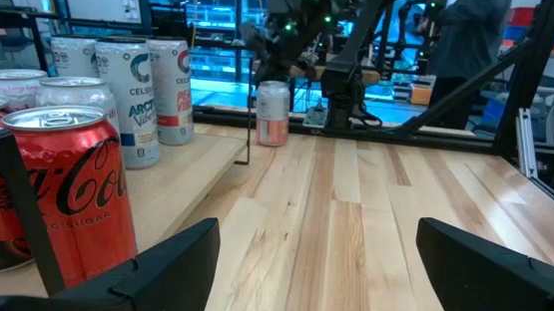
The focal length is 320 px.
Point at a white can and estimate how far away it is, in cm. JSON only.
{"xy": [123, 53], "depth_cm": 36.1}
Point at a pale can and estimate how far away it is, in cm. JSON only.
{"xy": [168, 48], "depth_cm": 42.5}
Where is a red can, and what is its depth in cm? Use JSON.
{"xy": [65, 134], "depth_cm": 19.4}
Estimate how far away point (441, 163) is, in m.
0.662
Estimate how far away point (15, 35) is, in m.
3.403
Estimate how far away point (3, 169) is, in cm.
14.2
